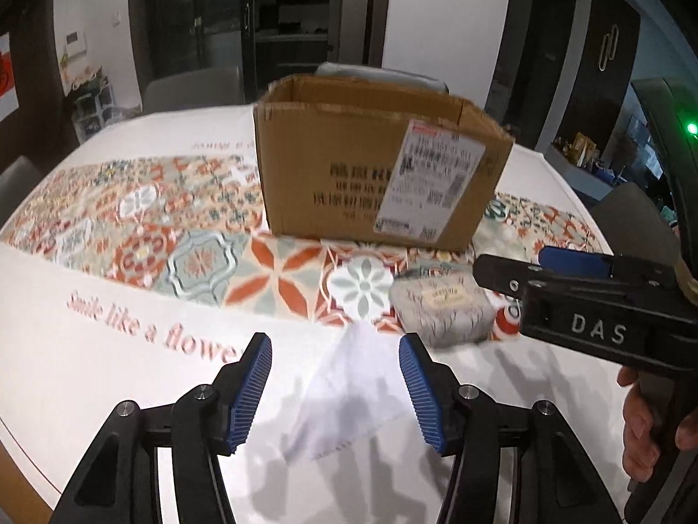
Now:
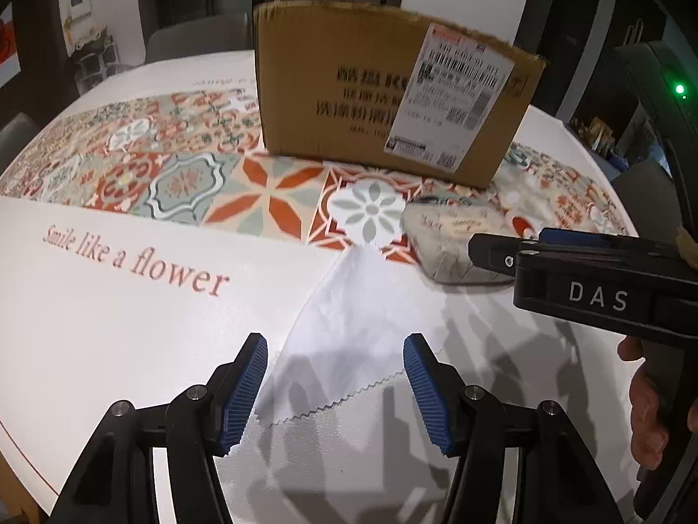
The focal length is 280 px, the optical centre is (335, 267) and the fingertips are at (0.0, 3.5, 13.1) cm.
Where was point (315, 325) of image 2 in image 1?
[324, 390]
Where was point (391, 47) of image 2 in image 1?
[376, 144]
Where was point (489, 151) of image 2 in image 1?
[466, 220]
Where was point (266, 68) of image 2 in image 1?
[268, 165]
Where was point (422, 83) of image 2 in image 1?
[404, 173]
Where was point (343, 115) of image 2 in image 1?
[336, 204]
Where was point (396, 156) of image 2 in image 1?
[384, 233]
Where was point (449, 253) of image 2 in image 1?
[427, 325]
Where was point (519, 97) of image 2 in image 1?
[491, 174]
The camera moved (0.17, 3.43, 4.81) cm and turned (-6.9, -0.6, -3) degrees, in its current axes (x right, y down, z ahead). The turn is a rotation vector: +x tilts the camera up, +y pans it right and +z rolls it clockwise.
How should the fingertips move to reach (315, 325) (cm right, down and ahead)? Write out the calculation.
Match in image 1: (324, 390)
Lens distortion: too large to triangulate
Estimated depth ≈ 16.8 cm
Right of the camera = (x - centre x) * depth / focal length = (315 - 335) * 16.8 / 280 = -1.2 cm
Down from the camera = (y - centre y) * depth / focal length = (325 - 267) * 16.8 / 280 = 3.5 cm
From the fingertips = (right, down, depth) - fingertips = (-1.2, 3.5, 16.8) - (0.0, 3.5, 13.1) = (-1.2, 0.0, 3.7) cm
Between the fingers? no
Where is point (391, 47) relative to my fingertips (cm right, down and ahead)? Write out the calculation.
Match in image 1: (376, 144)
Lens distortion: too large to triangulate
Estimated depth ≈ 15.3 cm
Right of the camera ≈ 4.1 cm
Down from the camera ≈ -16.0 cm
From the fingertips = (right, down, depth) - fingertips = (4.1, -16.0, 15.3) - (0.0, 3.5, 13.1) = (4.1, -19.5, 2.2) cm
Between the fingers? no
